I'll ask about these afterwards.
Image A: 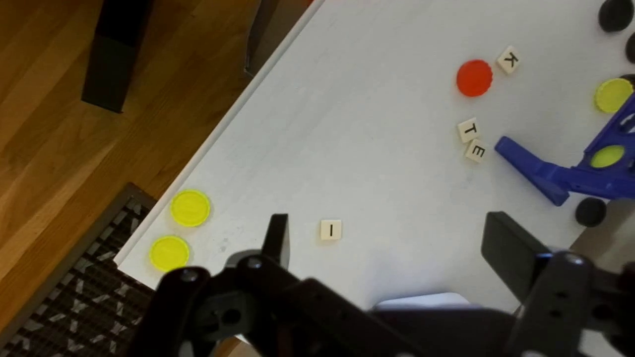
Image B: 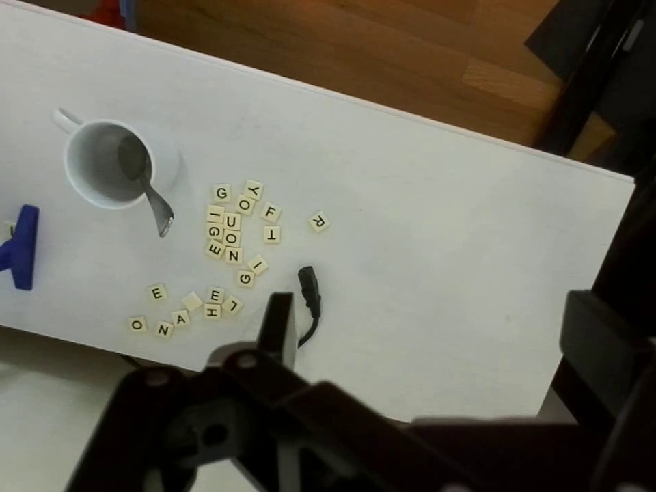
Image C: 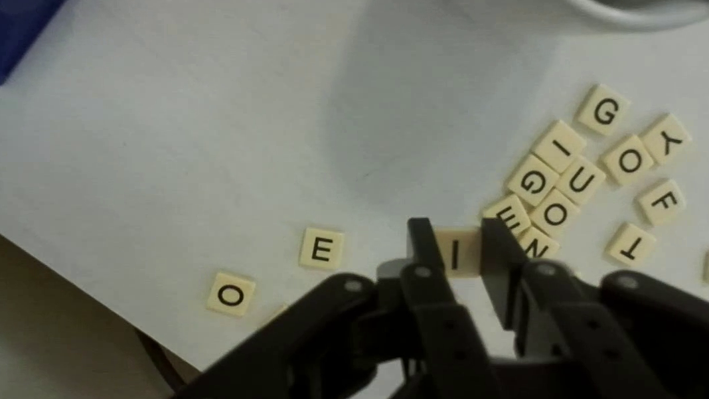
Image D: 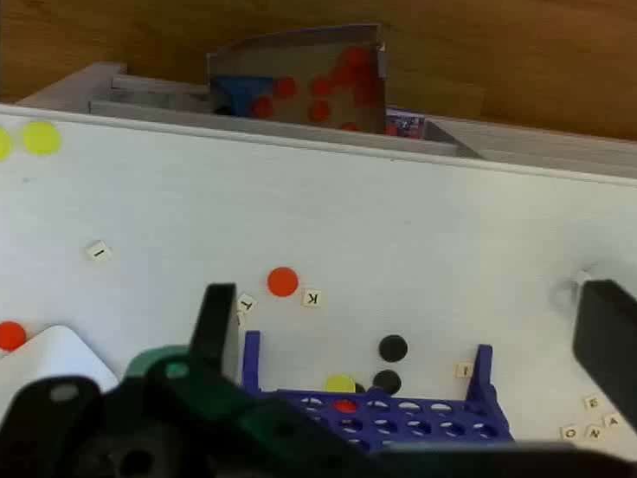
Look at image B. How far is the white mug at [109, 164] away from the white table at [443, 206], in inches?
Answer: 14.1
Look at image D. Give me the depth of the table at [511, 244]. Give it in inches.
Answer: 26.9
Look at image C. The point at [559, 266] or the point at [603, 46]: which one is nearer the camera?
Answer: point at [559, 266]
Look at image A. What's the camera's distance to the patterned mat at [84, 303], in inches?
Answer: 39.5
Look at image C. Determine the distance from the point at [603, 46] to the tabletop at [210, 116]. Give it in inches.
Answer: 6.8
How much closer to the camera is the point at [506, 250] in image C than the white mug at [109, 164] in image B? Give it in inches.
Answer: 14.6
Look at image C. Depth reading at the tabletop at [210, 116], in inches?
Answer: 8.2
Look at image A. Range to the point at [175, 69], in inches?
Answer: 34.8
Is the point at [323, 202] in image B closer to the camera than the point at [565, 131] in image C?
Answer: nope
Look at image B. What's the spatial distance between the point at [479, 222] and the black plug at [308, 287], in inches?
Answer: 8.2
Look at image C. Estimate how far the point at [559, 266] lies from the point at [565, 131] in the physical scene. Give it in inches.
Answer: 4.2
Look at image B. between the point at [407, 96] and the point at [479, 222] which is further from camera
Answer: point at [407, 96]
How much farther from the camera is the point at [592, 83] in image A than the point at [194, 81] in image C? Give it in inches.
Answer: 5.7
